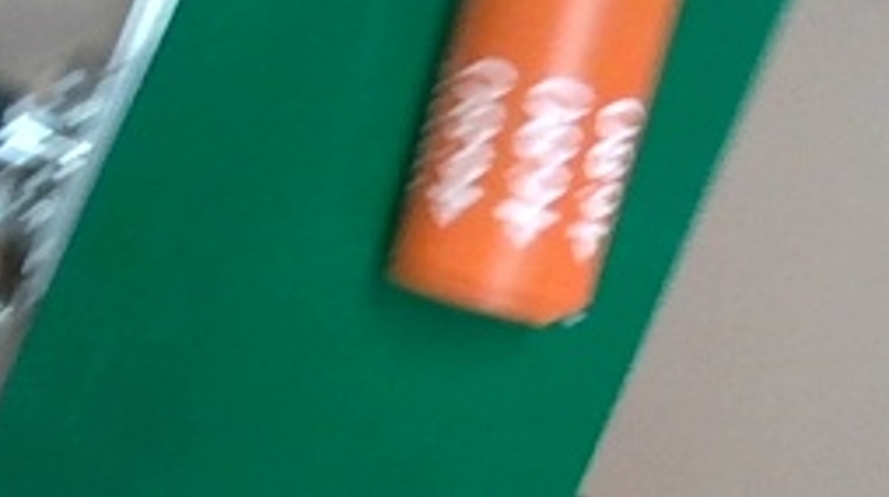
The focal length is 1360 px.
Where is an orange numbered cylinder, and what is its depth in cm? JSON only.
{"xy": [558, 43], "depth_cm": 30.0}
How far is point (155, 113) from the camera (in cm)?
29.3
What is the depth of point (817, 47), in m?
0.45
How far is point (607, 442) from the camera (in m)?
0.45
